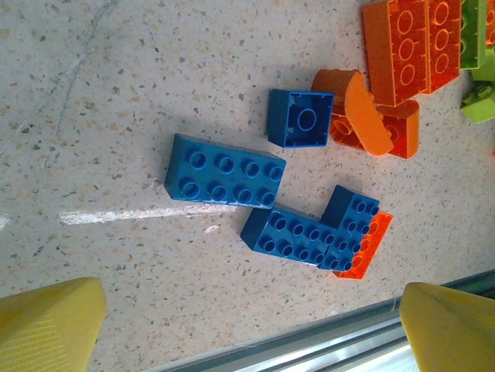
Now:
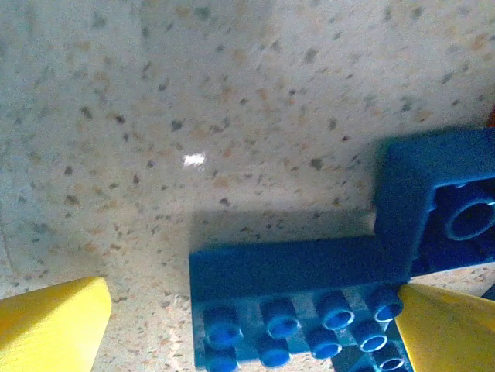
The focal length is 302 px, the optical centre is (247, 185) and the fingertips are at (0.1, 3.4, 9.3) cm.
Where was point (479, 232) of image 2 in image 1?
[310, 126]
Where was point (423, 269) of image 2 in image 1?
[290, 144]
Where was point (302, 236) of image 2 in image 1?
[232, 142]
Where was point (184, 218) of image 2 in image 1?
[173, 116]
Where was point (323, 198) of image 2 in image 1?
[243, 119]
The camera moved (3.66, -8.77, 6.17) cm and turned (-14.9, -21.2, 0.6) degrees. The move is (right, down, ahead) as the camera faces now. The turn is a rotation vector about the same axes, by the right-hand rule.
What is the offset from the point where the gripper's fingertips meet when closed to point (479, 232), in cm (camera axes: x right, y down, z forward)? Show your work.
Same point in image 1: (310, 126)
Lens distortion: small
With the camera's turn undone = (310, 126) rotated by (14.9, 21.2, -0.6) degrees = (457, 16)
Disparity in y = 16 − 232 = -216 px
Pixels from centre = 16 − 185 = -169 px
Depth = (focal length × move down − pixels from centre × move ahead) / disparity = (302 × (-8.77) − (-169) × 6.17) / (-216) = (-2648.54 − (-1042.73)) / (-216) = -1605.81 / (-216) = 7.4 cm
Right of the camera = (x − centre x) × depth / focal length = (479 − 247) × 7.4 / 302 = 5.7 cm
Down from the camera = (y − centre y) × depth / focal length = (232 − 185) × 7.4 / 302 = 1.2 cm
From the fingertips = (right, down, depth) − fingertips = (5.7, 1.2, 7.4) − (0.1, 3.4, 9.3) = (5.6, -2.2, -1.9) cm
Between the fingers? no
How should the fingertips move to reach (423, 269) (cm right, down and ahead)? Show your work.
Same point in image 1: (290, 144)
Lens distortion: small
With the camera's turn undone = (290, 144) rotated by (14.9, 21.2, -0.6) degrees = (425, 44)
Disparity in y = 44 − 269 = -225 px
Pixels from centre = 44 − 185 = -141 px
Depth = (focal length × move down − pixels from centre × move ahead) / disparity = (302 × (-8.77) − (-141) × 6.17) / (-225) = (-2648.54 − (-869.97)) / (-225) = -1778.57 / (-225) = 7.9 cm
Right of the camera = (x − centre x) × depth / focal length = (423 − 247) × 7.9 / 302 = 4.6 cm
Down from the camera = (y − centre y) × depth / focal length = (269 − 185) × 7.9 / 302 = 2.2 cm
From the fingertips = (right, down, depth) − fingertips = (4.6, 2.2, 7.9) − (0.1, 3.4, 9.3) = (4.5, -1.2, -1.4) cm
Between the fingers? maybe
